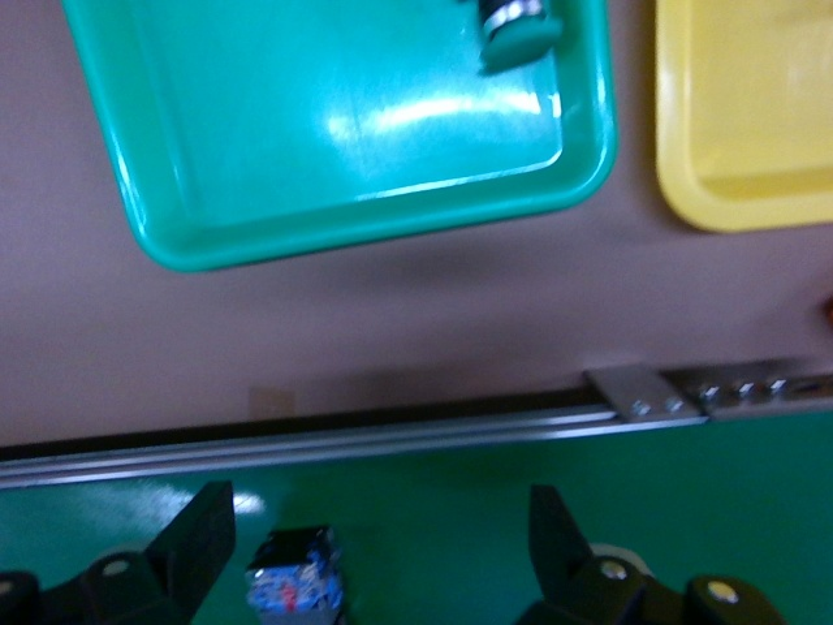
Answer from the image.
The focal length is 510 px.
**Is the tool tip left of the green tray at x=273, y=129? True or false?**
false

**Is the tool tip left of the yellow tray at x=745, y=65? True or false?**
true

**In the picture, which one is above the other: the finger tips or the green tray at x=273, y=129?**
the green tray at x=273, y=129

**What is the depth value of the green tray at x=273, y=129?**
27.0 centimeters

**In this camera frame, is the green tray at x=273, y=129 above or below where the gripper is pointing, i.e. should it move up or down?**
up

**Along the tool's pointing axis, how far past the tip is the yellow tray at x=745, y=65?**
10.0 centimeters

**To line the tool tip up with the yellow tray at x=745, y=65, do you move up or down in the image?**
up

